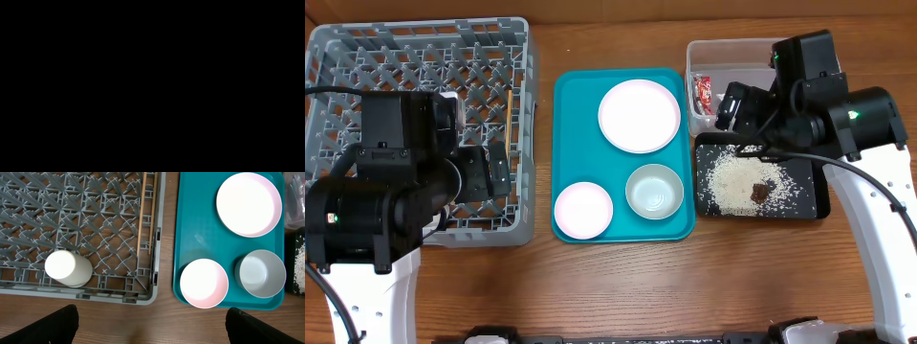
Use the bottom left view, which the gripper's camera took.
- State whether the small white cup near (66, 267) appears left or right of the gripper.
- Left for the small white cup near (66, 267).
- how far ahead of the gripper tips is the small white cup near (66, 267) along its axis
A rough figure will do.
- The small white cup near (66, 267): 7 inches.
